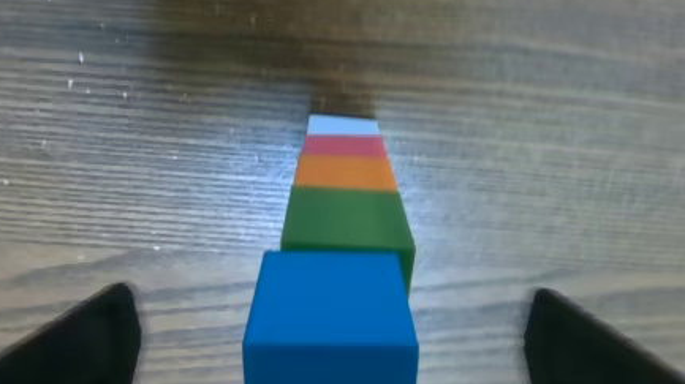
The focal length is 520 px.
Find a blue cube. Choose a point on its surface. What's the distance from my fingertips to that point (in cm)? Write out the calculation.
Where the fingertips would meet: pixel (329, 314), depth: about 9.9 cm
Blue cube: pixel (328, 342), depth: about 7.6 cm
Ahead = object depth - fingertip depth = 7.6 - 9.9 = -2.3 cm
Right of the fingertips: about 0.0 cm
Down from the fingertips: about -0.3 cm
Distance = sqrt(ahead^2 + right^2 + down^2) = sqrt((-2.3)^2 + 0.0^2 + (-0.3)^2) = 2.3 cm
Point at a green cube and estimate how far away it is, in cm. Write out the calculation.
Pixel: (339, 220)
Edges: (286, 215), (413, 241)
Size in the image = sqrt((413 - 286)^2 + (241 - 215)^2) = 130 px
True size: about 2.8 cm
Distance = focal length * true size / size in the image = 520 * 2.8 / 130 = 11.2 cm
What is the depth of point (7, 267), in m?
0.217
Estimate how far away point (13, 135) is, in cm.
19.9
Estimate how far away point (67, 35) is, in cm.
18.8
